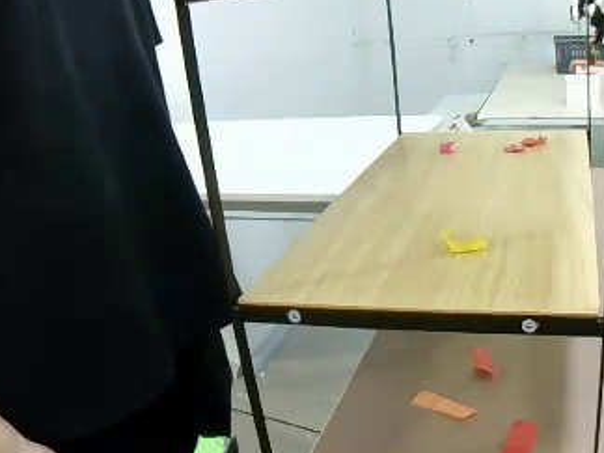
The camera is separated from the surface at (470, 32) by 318.3 cm.
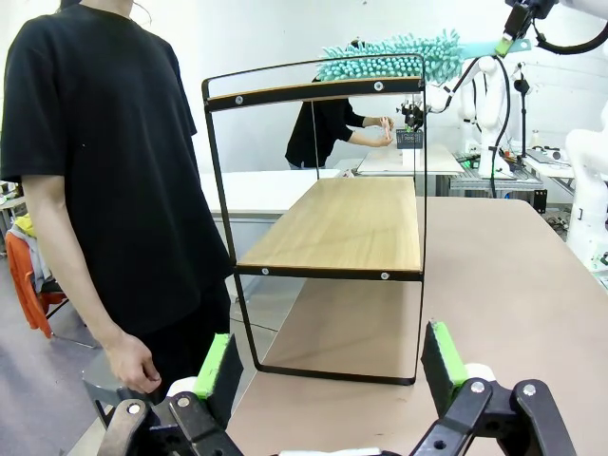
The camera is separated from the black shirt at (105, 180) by 45.3 cm.
